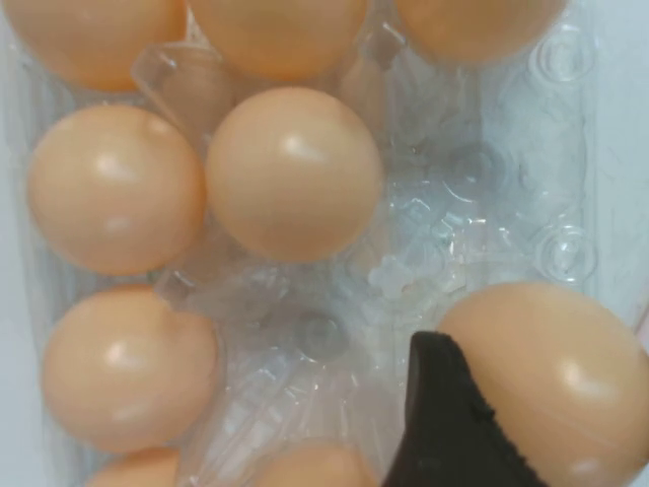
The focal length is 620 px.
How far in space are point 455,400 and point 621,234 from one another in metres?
0.121

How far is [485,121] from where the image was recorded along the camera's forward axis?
17.5 cm

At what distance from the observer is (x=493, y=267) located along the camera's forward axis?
0.175 m

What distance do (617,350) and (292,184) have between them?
6.7 centimetres

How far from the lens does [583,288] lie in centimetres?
18.3

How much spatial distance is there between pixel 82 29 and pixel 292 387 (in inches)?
3.99

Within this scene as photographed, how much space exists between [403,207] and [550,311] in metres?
0.062

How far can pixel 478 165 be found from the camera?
17.6 cm

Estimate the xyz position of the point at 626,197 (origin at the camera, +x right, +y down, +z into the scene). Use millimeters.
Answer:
(87, -15, 181)

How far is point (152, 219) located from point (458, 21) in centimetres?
7.5

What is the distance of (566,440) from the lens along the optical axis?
103mm

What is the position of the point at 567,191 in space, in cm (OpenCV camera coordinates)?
(6.9, -1.7, 17.9)

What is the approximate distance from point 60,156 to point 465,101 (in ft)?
0.350

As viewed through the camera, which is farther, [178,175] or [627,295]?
[627,295]

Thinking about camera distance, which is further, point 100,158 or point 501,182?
point 501,182

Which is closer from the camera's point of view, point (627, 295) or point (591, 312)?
point (591, 312)

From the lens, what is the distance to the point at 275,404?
16.8 cm

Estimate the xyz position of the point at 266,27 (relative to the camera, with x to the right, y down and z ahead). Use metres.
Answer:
(-0.012, -0.044, 0.123)

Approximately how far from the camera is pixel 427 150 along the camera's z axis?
173 mm

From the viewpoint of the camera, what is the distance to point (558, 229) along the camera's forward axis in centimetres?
18.0

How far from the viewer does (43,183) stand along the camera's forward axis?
0.126m
